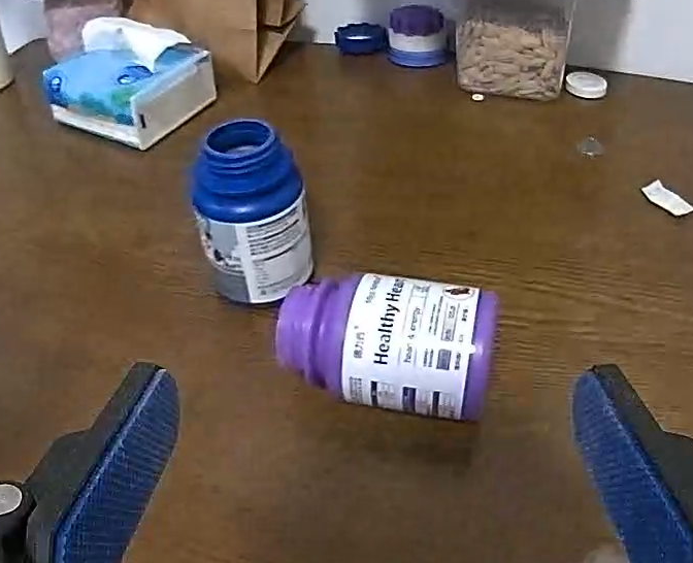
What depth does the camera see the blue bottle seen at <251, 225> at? 32.8cm.
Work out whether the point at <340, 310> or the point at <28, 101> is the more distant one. The point at <28, 101>.
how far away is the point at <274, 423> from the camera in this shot 31.4cm.
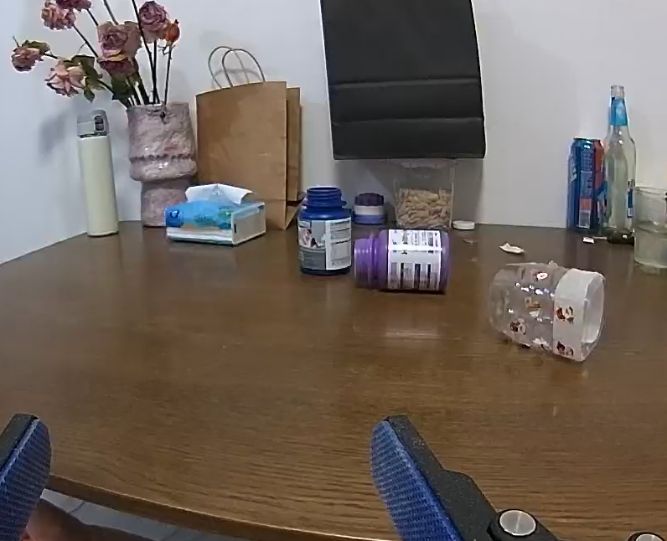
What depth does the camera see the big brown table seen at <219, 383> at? 35.3cm.
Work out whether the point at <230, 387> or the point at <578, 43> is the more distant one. The point at <578, 43>.
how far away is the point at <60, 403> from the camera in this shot 31.1cm.
